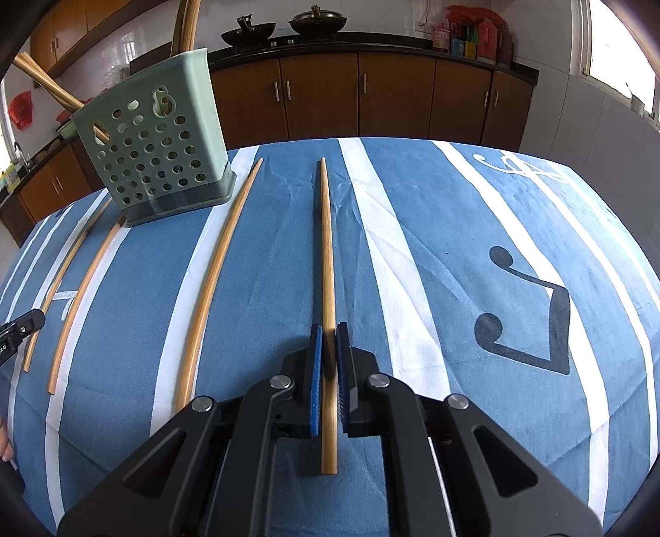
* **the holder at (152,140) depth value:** 15.5 centimetres.
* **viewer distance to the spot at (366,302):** 14.6 centimetres.
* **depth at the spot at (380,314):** 14.1 centimetres.
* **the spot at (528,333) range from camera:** 12.2 centimetres.
